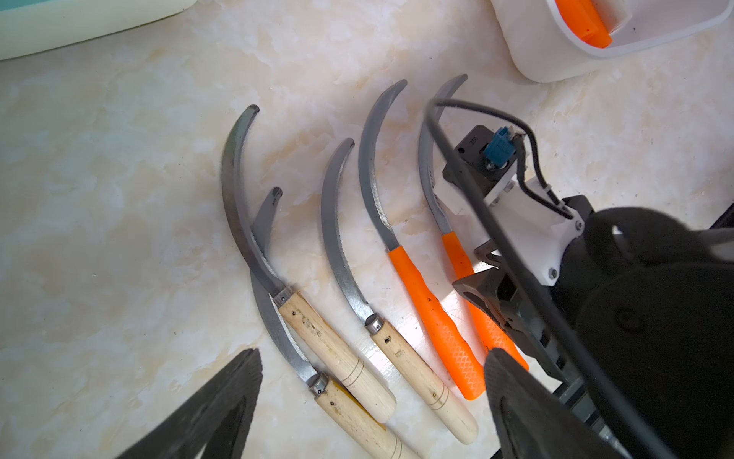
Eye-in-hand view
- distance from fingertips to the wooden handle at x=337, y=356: 12.9 centimeters.
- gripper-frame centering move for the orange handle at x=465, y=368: 8.6 centimeters right, 13.0 centimeters down.
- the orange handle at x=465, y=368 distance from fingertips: 17.9 centimeters.
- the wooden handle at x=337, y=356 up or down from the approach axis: Down.
